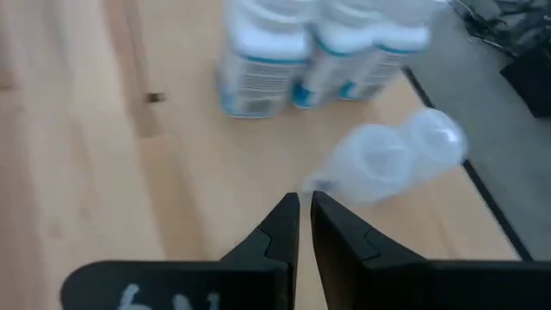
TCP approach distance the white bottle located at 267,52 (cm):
4.0
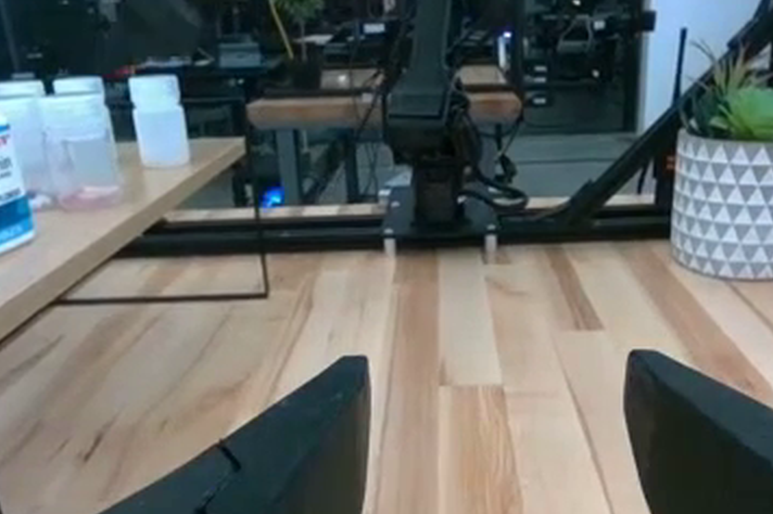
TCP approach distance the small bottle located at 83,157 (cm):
29.2
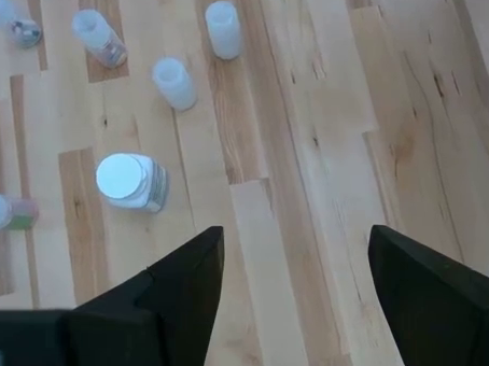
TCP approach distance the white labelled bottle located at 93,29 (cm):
27.3
